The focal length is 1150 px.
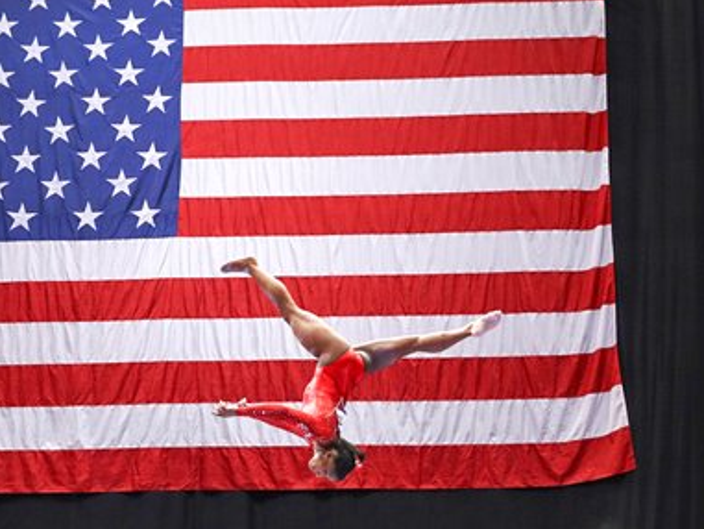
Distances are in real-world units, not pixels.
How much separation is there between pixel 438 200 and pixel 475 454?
1.80 meters

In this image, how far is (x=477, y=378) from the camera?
8056 mm

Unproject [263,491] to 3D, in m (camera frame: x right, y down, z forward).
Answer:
(-0.62, 1.58, 8.01)

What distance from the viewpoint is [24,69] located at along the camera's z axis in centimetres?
854

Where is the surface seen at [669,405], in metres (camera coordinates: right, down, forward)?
(2.23, 0.99, 8.15)

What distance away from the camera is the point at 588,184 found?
27.3 feet

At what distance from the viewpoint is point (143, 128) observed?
27.6 feet

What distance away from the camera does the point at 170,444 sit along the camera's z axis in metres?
7.98

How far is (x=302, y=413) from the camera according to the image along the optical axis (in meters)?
5.87

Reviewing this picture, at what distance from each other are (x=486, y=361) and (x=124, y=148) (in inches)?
120

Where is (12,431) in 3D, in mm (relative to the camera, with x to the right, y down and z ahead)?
(-2397, 1179, 8018)

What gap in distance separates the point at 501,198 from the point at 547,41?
124 cm

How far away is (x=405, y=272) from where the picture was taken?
26.8 ft

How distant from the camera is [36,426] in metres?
8.02

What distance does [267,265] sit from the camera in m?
8.17

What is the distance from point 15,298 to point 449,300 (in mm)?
3110

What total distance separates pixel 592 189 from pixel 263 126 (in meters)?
2.41

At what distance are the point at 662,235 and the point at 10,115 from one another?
489 centimetres
